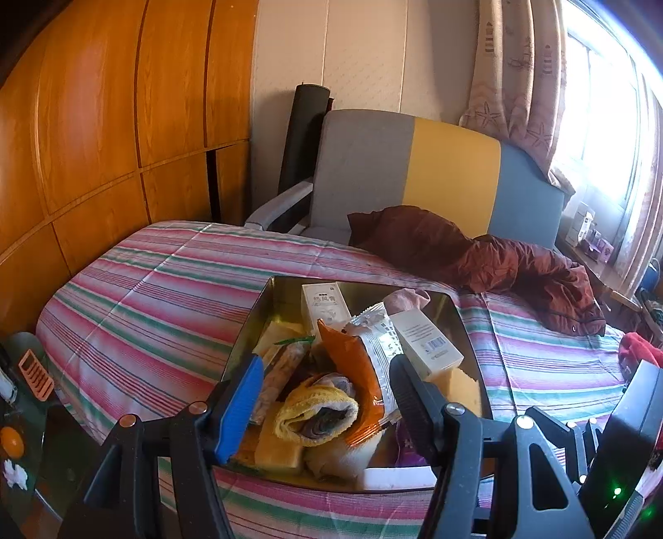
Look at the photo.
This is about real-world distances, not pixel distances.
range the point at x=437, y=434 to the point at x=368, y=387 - 12.6 centimeters.
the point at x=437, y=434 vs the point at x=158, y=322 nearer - The point at x=437, y=434.
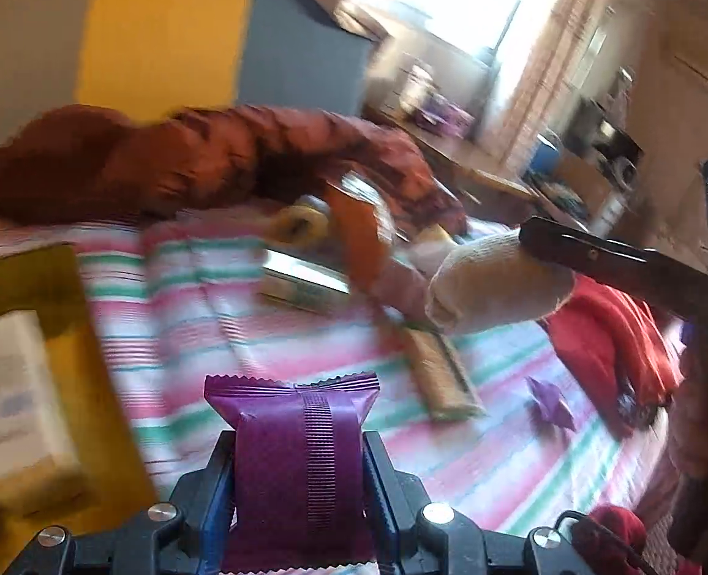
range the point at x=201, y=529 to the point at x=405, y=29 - 155.7 centimeters.
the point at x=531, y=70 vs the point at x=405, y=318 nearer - The point at x=405, y=318.
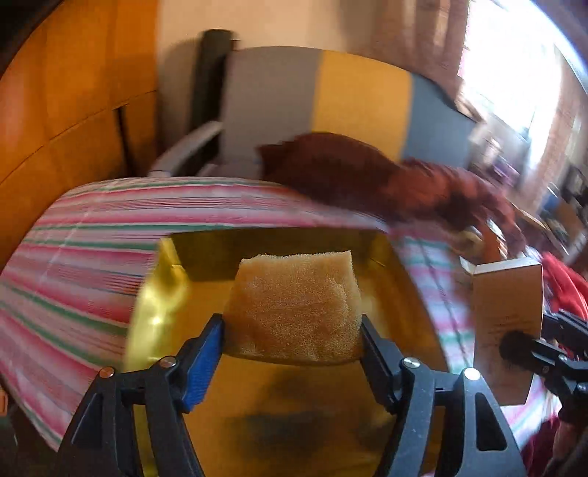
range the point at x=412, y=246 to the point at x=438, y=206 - 15.6 centimeters.
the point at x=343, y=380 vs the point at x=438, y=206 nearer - The point at x=343, y=380.
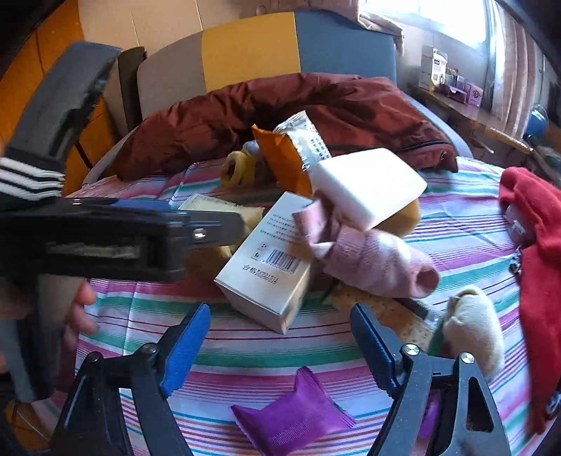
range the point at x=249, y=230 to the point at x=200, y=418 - 15.2 centimeters.
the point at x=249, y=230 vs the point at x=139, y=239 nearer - The point at x=139, y=239.
